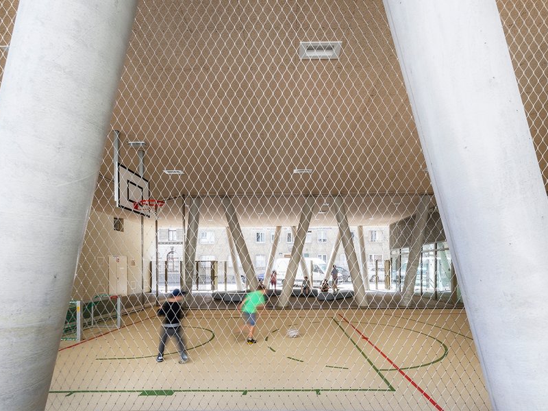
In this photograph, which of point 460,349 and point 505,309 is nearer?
point 505,309

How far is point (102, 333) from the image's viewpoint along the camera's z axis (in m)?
7.51

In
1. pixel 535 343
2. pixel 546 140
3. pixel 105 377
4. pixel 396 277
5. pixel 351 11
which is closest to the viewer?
pixel 535 343

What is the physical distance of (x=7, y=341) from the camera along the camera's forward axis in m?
1.12

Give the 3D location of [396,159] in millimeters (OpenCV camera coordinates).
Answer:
(2225, -839, 7101)

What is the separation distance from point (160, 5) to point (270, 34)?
0.94 m

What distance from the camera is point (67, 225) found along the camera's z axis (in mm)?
1191

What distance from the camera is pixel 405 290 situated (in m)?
11.9

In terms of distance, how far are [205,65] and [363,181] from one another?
5.97m

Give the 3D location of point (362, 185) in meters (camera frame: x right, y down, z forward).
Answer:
(2.17, -0.50, 9.65)

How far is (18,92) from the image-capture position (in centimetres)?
114

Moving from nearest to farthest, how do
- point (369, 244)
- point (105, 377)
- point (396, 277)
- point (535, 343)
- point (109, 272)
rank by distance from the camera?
point (535, 343) < point (105, 377) < point (109, 272) < point (396, 277) < point (369, 244)

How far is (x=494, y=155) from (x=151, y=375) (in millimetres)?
4589

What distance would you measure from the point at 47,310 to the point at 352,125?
15.8 feet

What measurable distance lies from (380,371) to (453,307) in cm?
818

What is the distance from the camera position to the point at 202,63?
3830 mm

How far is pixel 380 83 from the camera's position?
427cm

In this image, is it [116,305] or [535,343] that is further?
[116,305]

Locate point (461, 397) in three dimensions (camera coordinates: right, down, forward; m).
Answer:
(1.76, 1.81, 3.70)

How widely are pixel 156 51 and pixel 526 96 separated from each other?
4119 mm

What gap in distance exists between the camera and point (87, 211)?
4.19 ft

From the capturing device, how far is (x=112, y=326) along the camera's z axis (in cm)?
832
